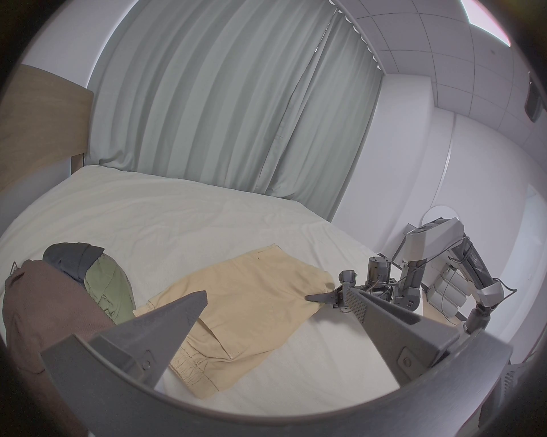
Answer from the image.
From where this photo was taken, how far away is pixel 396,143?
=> 1518 millimeters
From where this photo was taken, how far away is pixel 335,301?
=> 313 millimeters
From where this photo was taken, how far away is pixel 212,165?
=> 1056 millimeters
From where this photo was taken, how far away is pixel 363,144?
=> 1765 millimeters
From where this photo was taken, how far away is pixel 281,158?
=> 1395 millimeters
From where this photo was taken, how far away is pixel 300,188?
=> 1668 millimeters
